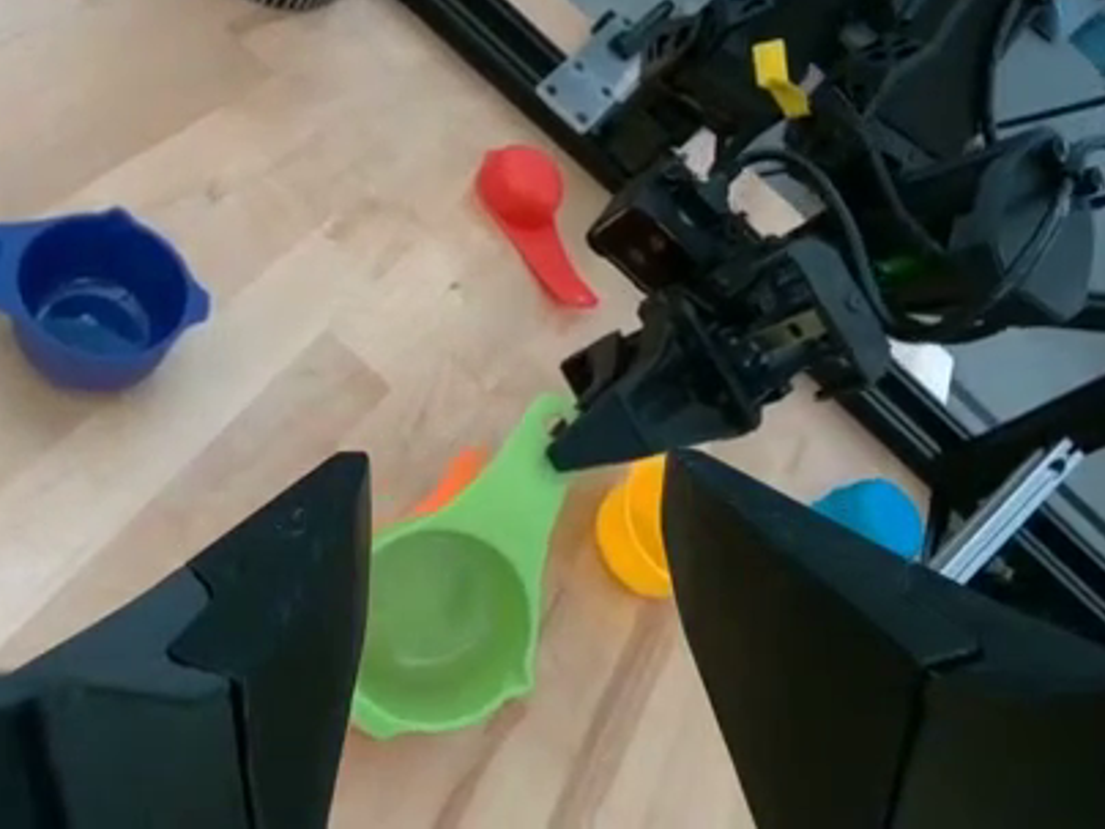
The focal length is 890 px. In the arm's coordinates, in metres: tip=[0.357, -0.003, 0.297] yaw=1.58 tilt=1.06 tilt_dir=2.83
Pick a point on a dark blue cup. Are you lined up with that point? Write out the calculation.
Dark blue cup: at (88, 280)
Where the gripper would land, going straight down: (66, 818)
Offset right in the picture ≈ -0.047 m, ignoring height (the point only appears right of the landing spot because of the viewpoint)
Offset up in the picture ≈ 0.223 m
Picture right, in the arm's axes = (cos(yaw), sin(yaw)) = (cos(1.58), sin(1.58)) = (-0.009, 1.000)
Picture up, in the arm's axes = (-sin(yaw), cos(yaw)) = (-1.000, -0.009)
Move = offset right × picture right + offset up × picture up = -0.047 × (-0.009, 1.000) + 0.223 × (-1.000, -0.009) = (-0.223, -0.049) m
Goal = tip + move = (0.357, -0.003) + (-0.223, -0.049) = (0.134, -0.052) m
Length of the move = √((-0.223)² + (-0.049)²) = 0.228 m
Lined up (within 0.02 m)? 0.228 ≥ 0.02, so no
